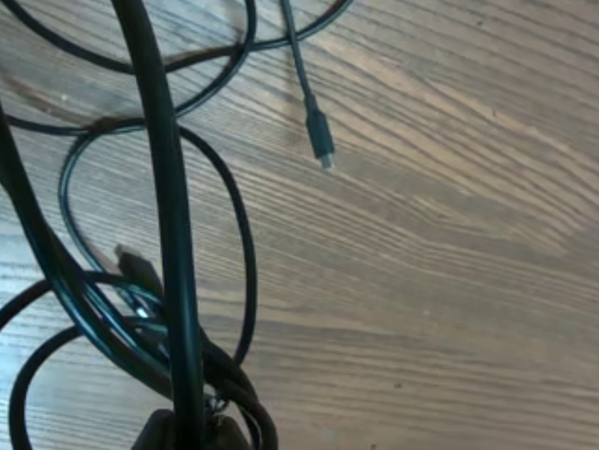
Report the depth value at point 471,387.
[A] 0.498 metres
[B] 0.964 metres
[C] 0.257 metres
A
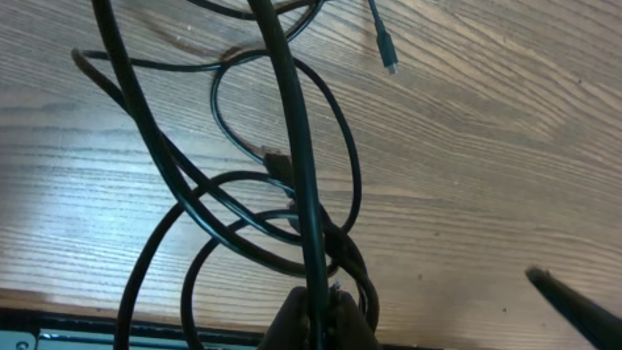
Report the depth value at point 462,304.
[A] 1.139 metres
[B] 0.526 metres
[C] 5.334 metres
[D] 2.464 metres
B
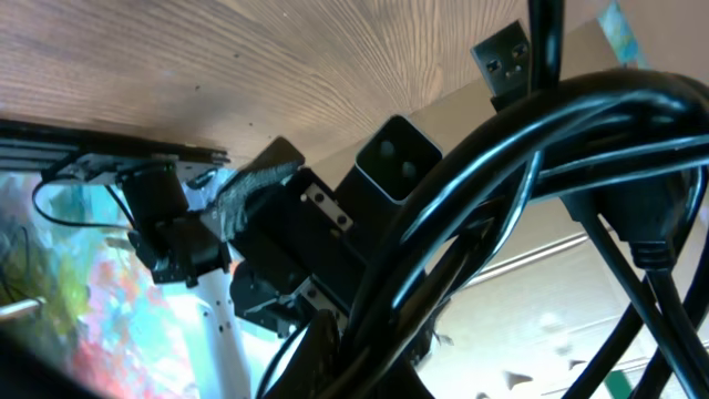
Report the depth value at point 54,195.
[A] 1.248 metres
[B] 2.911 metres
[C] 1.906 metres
A
